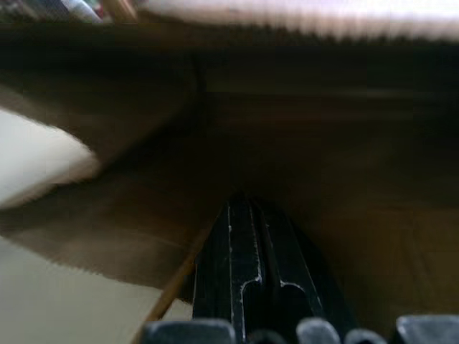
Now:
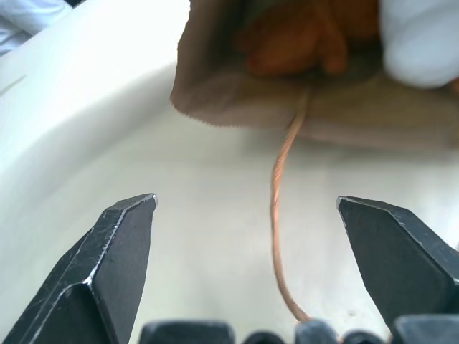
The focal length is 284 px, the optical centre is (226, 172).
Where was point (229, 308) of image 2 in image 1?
out of view
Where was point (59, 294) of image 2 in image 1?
on the gripper
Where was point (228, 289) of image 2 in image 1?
out of view
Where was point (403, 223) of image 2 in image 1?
on the gripper
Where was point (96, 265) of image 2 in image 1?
on the gripper
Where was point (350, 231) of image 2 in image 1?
on the gripper
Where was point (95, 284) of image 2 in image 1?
on the gripper
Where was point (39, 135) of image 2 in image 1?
out of view
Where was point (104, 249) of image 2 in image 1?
on the gripper
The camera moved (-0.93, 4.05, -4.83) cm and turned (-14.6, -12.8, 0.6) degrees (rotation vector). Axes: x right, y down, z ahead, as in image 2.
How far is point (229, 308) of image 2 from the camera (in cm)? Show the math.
In image 1: out of view, so can't triangulate
Depth by eye: about 12.7 cm
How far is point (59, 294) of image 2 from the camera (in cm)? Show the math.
In image 1: it moves with the camera, so can't triangulate
Depth by eye: about 5.5 cm
